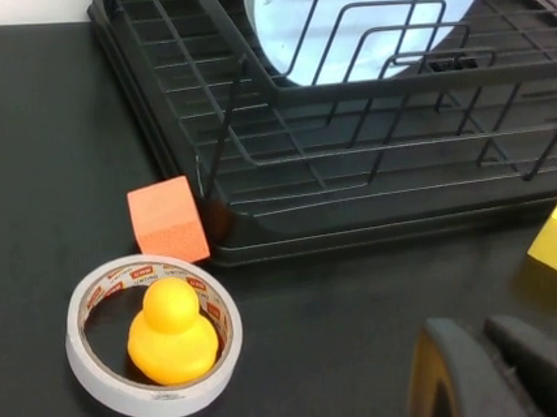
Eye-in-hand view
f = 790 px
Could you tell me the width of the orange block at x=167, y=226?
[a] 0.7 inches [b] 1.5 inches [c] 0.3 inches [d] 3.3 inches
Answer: [b] 1.5 inches
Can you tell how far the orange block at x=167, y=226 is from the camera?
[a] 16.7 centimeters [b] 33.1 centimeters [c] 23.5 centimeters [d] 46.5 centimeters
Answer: [d] 46.5 centimeters
